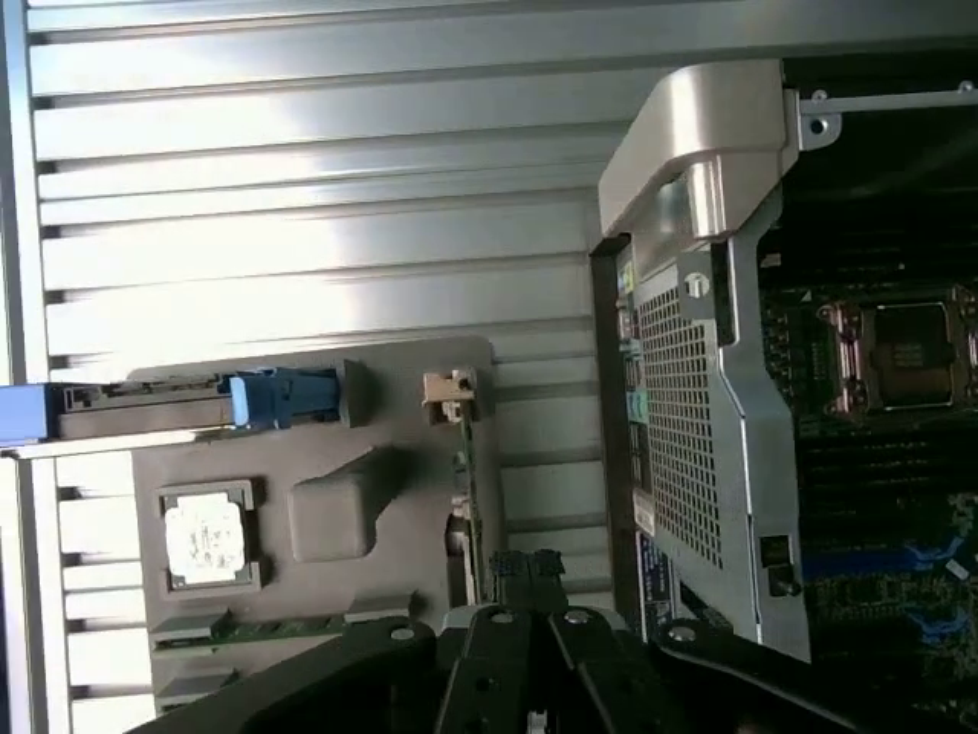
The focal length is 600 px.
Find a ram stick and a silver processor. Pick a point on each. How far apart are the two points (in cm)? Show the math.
Ram stick: pixel (283, 626), depth ≈ 34.8 cm
Silver processor: pixel (210, 537), depth ≈ 33.6 cm
Offset in the image plane ≈ 6.6 cm
Depth offset = 34.8 - 33.6 = 1.2 cm
Total distance = √(offset in the image plane² + depth offset²) = √(6.6² + 1.2²) = 6.7 cm
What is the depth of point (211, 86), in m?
0.366
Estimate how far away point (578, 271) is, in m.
0.363
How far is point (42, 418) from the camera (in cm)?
20.2
